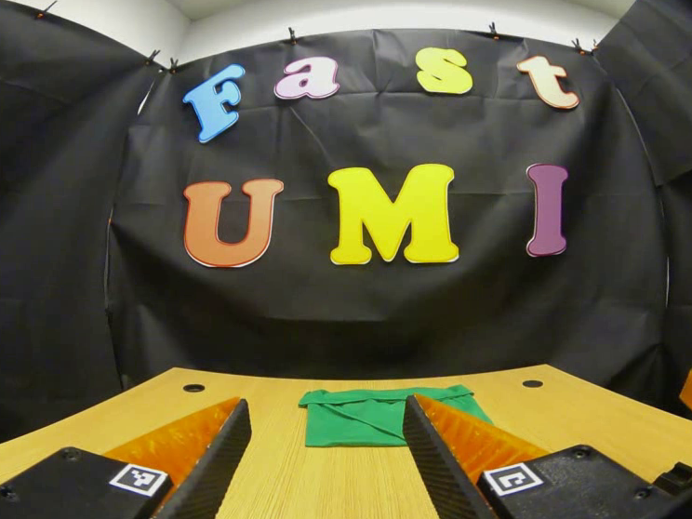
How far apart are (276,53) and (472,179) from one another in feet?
2.708

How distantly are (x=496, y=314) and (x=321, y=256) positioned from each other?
486 mm

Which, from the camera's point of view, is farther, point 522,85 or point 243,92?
point 243,92

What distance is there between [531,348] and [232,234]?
897 mm

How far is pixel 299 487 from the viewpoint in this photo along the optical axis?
0.276 metres

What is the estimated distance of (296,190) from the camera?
775 millimetres

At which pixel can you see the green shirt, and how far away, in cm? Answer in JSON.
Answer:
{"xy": [365, 419], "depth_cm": 47.4}

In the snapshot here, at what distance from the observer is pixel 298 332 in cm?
74.4

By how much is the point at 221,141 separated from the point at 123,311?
2.204 feet

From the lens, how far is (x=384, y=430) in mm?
430

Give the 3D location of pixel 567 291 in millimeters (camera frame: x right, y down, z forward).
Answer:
(623, 95, 663)

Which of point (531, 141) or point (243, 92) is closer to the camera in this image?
point (531, 141)

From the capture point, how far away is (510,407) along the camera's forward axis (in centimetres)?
45.2

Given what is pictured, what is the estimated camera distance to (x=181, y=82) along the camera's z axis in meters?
0.820

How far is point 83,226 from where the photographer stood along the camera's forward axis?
61.8 cm

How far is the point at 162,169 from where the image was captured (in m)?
0.770

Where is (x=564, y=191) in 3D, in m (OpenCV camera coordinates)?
(0.609, -0.218, 0.647)
